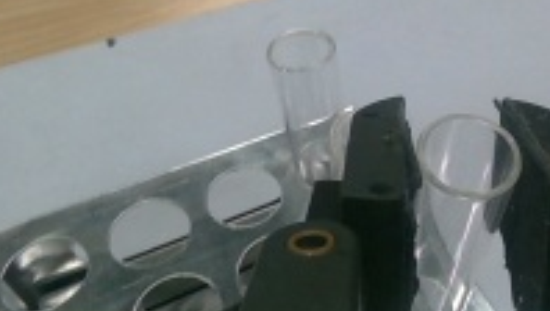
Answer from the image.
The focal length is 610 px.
How far off is the surface at (487, 26) from whoever took this picture? Tell me briefly.
Answer:
Looks like 30.1 centimeters.
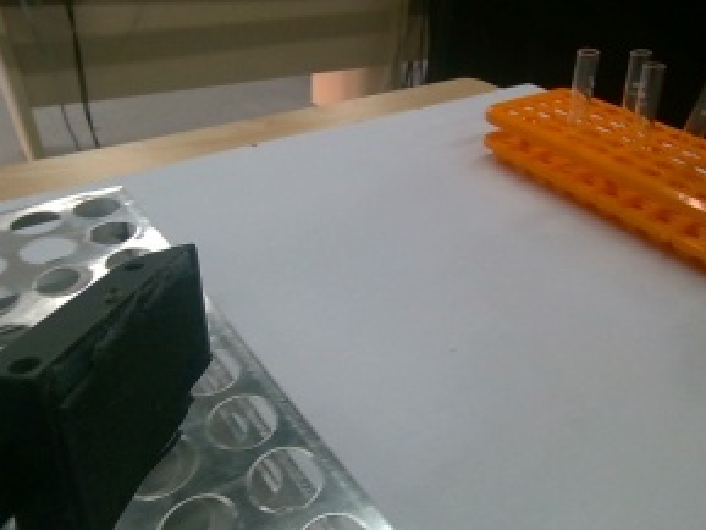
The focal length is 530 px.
How far off is the surface at (697, 243) from whoever took this picture? Tell me briefly.
Answer:
Looks like 34.1 centimeters.
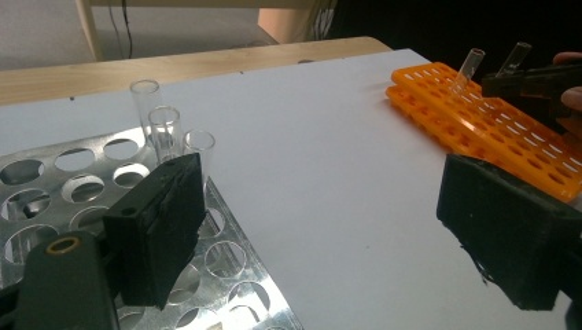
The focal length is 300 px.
How far off is the surface at (224, 261) from whoever took this picture? Tell me briefly.
Answer:
Looks like 14.4 centimeters.
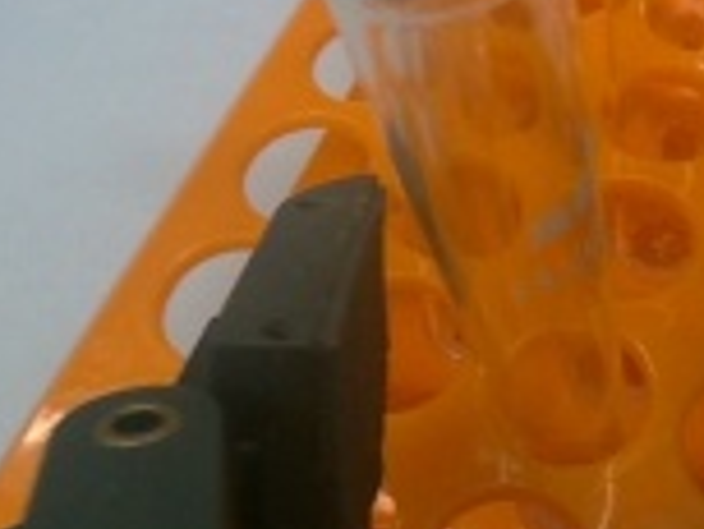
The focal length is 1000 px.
How far off is the surface at (209, 480) from whoever took this picture? Tell me briefly.
Answer:
Looks like 6.7 centimeters.
